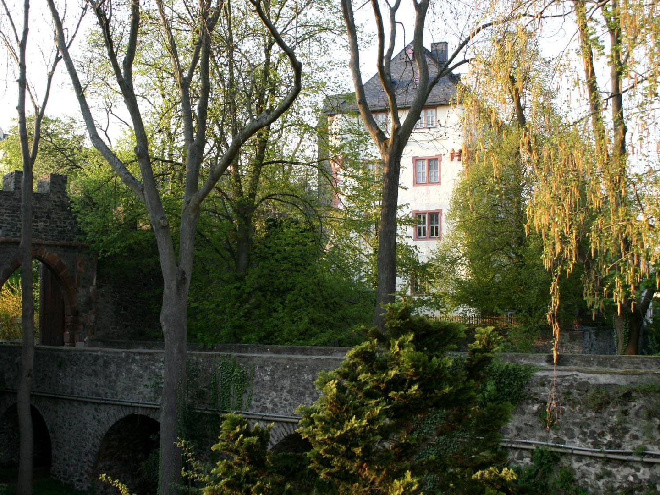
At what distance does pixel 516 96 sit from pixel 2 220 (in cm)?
1376

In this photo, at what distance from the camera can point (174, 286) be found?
1244 centimetres

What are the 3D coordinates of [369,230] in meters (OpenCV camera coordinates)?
(0.91, -0.40, 18.71)

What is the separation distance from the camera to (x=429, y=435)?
8497 millimetres

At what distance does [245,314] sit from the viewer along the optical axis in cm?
1797

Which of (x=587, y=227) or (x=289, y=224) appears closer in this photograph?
(x=587, y=227)

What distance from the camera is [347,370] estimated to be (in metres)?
7.34

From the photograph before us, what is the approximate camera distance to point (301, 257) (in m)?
18.4

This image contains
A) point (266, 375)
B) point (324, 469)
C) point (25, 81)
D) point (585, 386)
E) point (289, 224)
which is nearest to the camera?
point (324, 469)

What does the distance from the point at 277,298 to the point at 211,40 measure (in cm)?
634

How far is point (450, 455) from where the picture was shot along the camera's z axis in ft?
24.9

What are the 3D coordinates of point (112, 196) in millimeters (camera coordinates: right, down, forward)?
(-5111, -1193, 18491)

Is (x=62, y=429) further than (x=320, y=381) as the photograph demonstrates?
Yes

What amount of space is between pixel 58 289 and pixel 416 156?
18.5 metres

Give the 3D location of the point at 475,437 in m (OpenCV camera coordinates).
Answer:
(1.37, 1.79, 7.57)

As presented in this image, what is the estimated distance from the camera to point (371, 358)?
7354mm

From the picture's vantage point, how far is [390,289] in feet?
41.4

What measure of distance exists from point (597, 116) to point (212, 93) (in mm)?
12382

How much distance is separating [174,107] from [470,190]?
7.94 meters

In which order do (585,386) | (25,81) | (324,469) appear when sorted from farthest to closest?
(25,81) > (585,386) > (324,469)

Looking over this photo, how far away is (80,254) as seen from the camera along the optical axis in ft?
63.8

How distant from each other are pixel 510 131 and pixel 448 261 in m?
17.7
